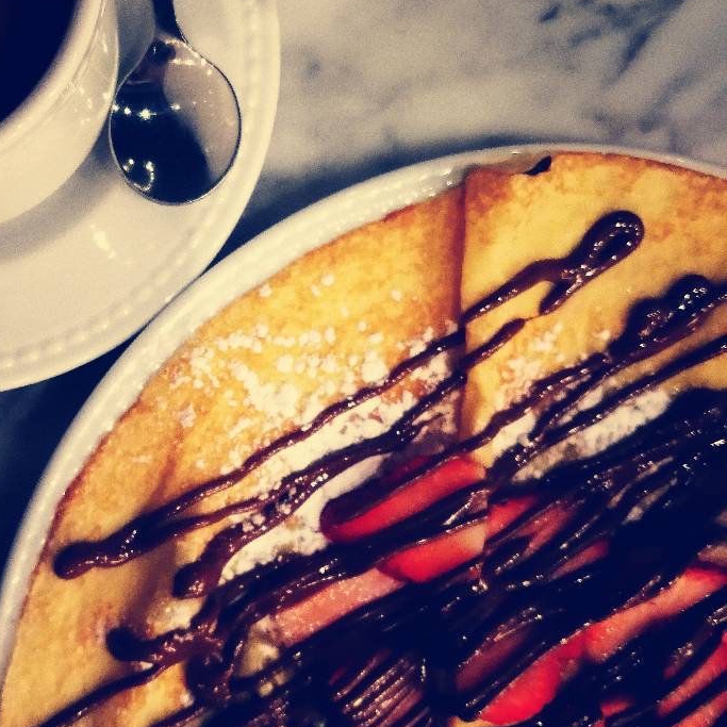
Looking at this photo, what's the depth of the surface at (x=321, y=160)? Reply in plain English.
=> The surface at (x=321, y=160) is at a depth of 34.1 cm.
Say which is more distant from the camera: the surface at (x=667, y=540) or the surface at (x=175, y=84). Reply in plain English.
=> Of the surface at (x=667, y=540) and the surface at (x=175, y=84), the camera is farther from the surface at (x=667, y=540).
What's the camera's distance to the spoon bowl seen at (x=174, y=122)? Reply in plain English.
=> The distance from the camera to the spoon bowl seen at (x=174, y=122) comes out to 29.7 cm.
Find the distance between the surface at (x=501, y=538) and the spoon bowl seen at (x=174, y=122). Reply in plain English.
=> distance from the surface at (x=501, y=538) to the spoon bowl seen at (x=174, y=122) is roughly 14.6 cm
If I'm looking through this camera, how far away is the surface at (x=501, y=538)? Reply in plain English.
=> The range from the camera to the surface at (x=501, y=538) is 34.2 cm.
